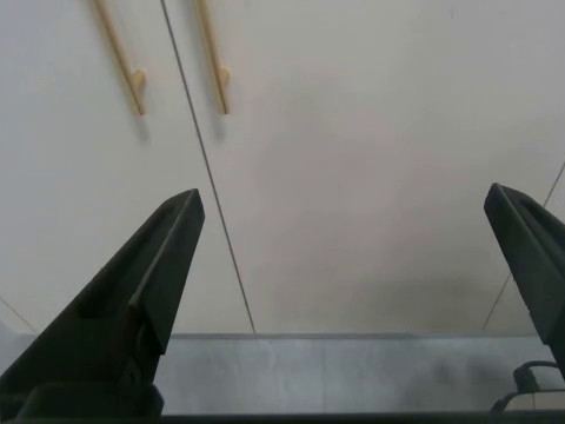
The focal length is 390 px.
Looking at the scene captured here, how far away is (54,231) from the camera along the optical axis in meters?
0.536

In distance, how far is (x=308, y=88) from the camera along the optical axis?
35.8 cm

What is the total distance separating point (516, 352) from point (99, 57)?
33.95 inches

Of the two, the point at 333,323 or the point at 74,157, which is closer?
the point at 74,157

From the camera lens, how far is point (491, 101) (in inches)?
13.72

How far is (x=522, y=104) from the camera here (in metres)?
0.346

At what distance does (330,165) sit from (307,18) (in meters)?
0.154

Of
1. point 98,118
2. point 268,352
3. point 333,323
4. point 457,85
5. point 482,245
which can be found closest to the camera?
point 457,85

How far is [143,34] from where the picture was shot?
0.336m

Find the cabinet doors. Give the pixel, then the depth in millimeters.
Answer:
[414,153], 397 millimeters

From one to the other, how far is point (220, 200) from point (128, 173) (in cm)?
10.6

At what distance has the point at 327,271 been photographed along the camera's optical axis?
0.560m

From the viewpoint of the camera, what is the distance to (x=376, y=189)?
438 millimetres

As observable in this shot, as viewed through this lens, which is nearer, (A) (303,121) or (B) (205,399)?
(A) (303,121)

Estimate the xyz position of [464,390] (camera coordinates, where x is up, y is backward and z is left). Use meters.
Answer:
(-0.347, -0.702, -0.353)

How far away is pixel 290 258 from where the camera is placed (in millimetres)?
543

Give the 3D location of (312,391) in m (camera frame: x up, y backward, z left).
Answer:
(-0.355, -0.747, -0.060)

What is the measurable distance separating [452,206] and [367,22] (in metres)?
0.244
